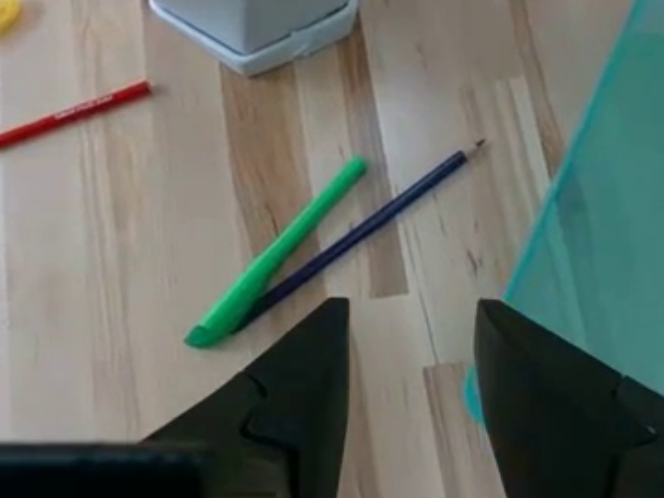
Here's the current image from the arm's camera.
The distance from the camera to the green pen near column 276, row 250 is 32.6 centimeters.
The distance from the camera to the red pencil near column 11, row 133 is 35.8 centimeters.
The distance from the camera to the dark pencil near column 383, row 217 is 32.7 centimeters.
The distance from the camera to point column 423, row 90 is 33.9 centimeters.
